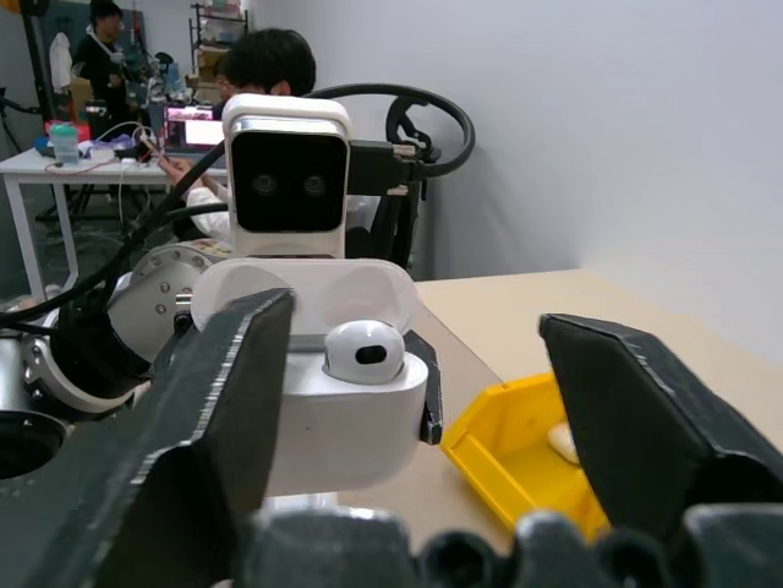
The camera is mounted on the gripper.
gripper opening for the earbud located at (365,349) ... 1.9cm
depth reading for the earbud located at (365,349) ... 11.1cm
